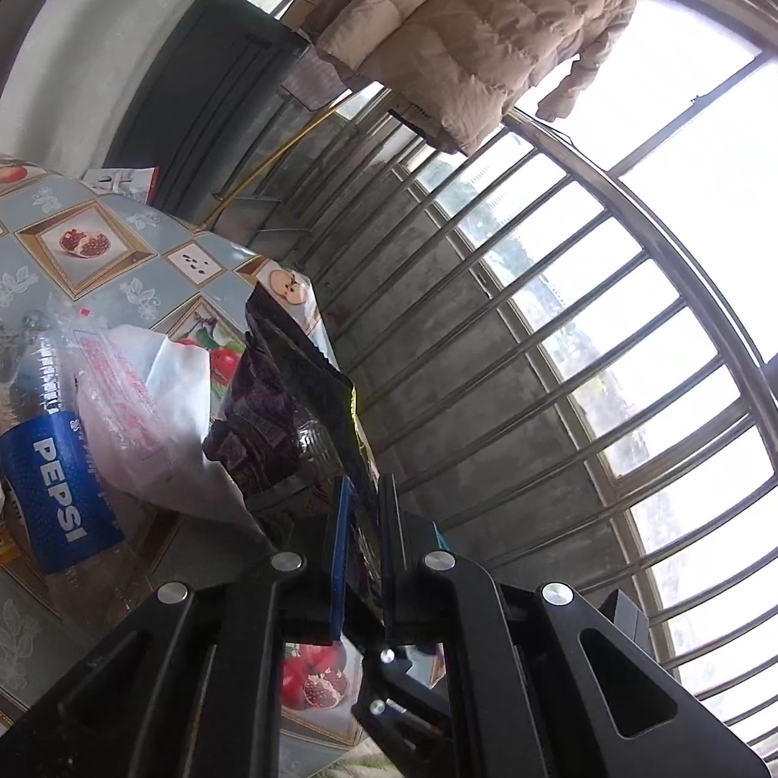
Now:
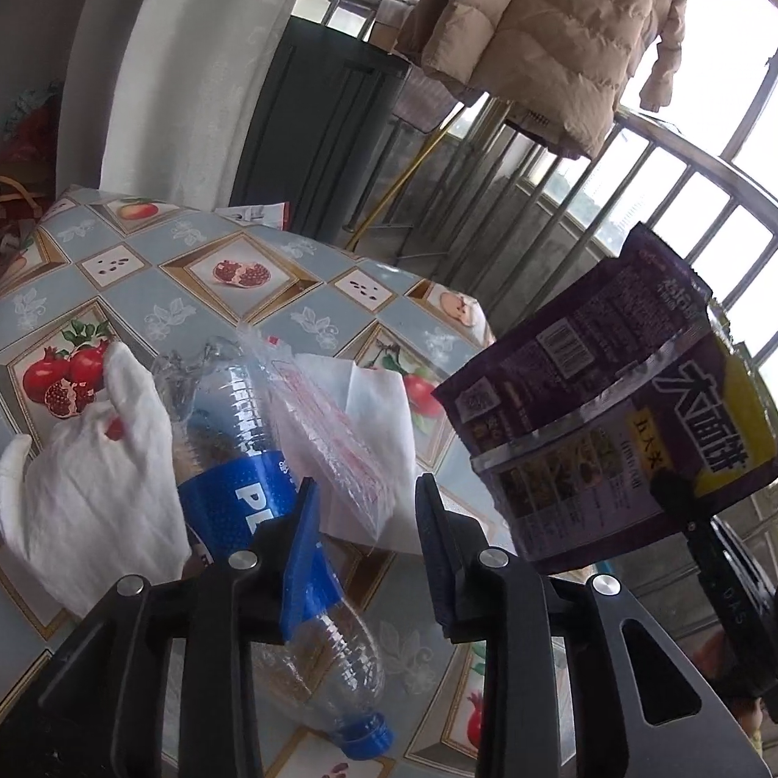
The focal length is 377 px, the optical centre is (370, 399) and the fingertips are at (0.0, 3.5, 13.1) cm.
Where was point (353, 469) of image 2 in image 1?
[131, 430]
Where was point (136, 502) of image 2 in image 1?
out of view
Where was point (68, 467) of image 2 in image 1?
out of view
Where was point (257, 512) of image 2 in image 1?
[48, 463]
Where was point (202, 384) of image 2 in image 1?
[27, 351]
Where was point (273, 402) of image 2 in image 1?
[71, 368]
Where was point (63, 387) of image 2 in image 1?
out of view
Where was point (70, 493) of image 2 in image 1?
out of view
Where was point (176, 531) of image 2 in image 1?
out of view
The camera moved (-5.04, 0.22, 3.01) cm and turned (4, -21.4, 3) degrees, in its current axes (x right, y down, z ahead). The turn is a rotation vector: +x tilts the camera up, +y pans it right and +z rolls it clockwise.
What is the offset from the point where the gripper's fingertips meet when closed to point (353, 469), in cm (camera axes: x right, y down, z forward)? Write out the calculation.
Same point in image 1: (131, 430)
Lens distortion: too large to triangulate
Depth by eye ~ 21.2 cm
Right of the camera = (x - centre x) * depth / focal length = (353 - 370) * 21.2 / 377 = -1.0 cm
Down from the camera = (y - centre y) * depth / focal length = (469 - 399) * 21.2 / 377 = 3.9 cm
Offset = (right, down, depth) - fingertips = (-1.0, 3.9, 21.2) - (0.0, 3.5, 13.1) = (-1.0, 0.4, 8.1) cm
If I closed now, would that point be between the fingertips? no
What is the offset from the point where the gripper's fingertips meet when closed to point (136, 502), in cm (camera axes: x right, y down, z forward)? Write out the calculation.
Same point in image 1: out of view, so can't triangulate
Depth by eye ~ 13.1 cm
Right of the camera ~ -9.8 cm
Down from the camera ~ 4.3 cm
Offset = (right, down, depth) - fingertips = (-9.8, 4.3, 13.1) - (0.0, 3.5, 13.1) = (-9.8, 0.8, 0.0) cm
If I closed now, would that point be between the fingertips? no
